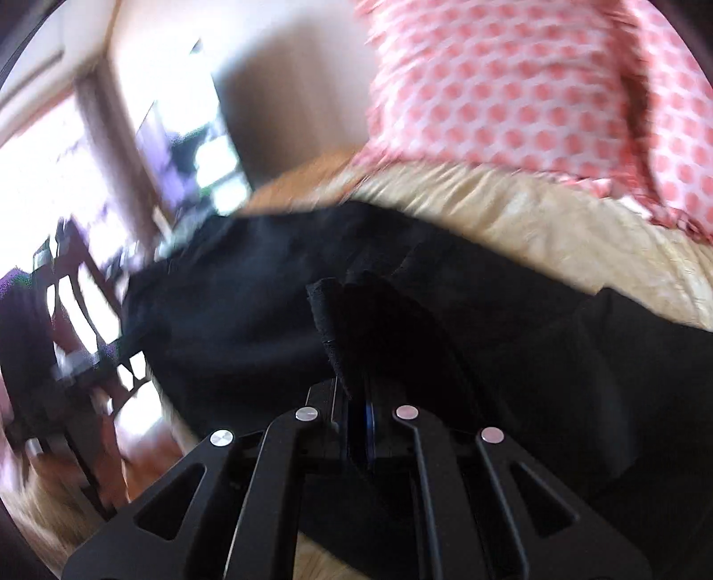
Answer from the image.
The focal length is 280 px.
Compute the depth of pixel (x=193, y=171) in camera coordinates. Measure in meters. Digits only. 2.205
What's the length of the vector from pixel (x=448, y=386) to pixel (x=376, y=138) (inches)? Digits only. 20.9
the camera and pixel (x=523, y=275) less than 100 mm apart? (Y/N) N.
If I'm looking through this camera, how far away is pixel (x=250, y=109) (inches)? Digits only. 30.0
